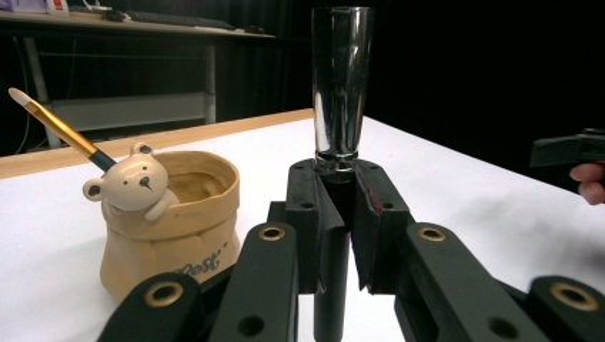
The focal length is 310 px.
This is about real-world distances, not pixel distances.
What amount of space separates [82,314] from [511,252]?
343mm

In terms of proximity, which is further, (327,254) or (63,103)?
(63,103)

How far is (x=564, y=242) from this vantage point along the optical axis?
31.4cm

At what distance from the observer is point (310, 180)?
80 mm

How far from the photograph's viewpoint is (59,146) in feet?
4.475

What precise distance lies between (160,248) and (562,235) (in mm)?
388

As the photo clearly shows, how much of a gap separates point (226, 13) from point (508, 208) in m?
2.023

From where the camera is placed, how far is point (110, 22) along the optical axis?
1.065 meters

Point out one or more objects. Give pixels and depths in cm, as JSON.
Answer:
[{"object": "thin gold-banded brush", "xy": [62, 127], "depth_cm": 15.6}, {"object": "makeup brush", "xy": [341, 91], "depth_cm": 7.6}]

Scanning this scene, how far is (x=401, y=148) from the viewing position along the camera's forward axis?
49.0 cm

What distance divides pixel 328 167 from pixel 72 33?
108.9 cm

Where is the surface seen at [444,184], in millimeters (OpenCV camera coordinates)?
(183, 17, 400)

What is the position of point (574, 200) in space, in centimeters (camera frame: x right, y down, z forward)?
(35.8, 3.8, 40.5)

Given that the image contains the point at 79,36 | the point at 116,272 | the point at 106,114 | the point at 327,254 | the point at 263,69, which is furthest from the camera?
the point at 263,69

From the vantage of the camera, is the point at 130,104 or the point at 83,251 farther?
the point at 130,104

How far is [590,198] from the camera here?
271 millimetres

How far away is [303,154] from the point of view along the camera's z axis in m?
0.426

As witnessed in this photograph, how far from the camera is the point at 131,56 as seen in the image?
4.786ft
